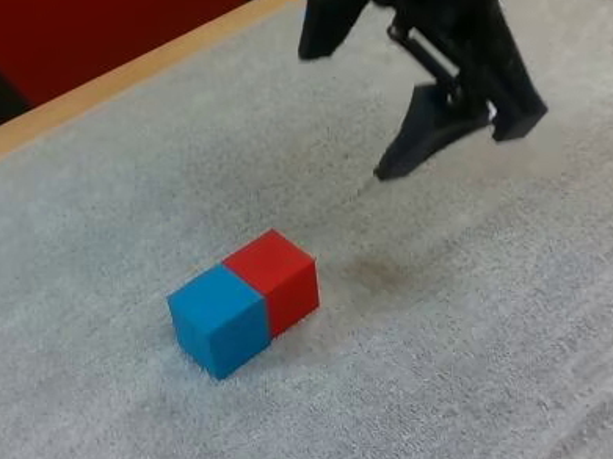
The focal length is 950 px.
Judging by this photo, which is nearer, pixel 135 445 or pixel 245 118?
pixel 135 445

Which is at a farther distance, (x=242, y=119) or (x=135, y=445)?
(x=242, y=119)

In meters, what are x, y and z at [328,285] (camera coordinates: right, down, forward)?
(0.013, 0.033, 0.555)

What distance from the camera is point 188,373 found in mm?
517

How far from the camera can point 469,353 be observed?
507 millimetres

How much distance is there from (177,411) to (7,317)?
5.26 inches

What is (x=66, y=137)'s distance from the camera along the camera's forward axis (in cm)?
69.0

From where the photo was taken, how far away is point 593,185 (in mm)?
597

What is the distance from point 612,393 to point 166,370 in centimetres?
23.4

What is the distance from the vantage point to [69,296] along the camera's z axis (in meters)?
0.571

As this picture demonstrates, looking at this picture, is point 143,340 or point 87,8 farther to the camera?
point 87,8

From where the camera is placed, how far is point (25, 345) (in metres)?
0.545

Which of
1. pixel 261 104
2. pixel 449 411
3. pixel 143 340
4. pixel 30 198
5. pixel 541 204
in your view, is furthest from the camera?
pixel 261 104

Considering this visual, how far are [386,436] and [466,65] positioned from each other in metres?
0.186

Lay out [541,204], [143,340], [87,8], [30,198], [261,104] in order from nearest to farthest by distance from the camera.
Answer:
[143,340]
[541,204]
[30,198]
[261,104]
[87,8]

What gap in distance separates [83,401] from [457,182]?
268 millimetres

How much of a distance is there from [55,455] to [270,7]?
442 mm

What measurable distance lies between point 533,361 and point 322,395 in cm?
11.2

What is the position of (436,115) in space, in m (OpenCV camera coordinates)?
(0.058, -0.051, 0.426)

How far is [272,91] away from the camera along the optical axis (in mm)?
707

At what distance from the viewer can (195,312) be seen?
0.496m

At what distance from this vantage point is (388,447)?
0.469 metres

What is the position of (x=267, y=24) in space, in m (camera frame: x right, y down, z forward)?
(-0.031, -0.165, 0.777)
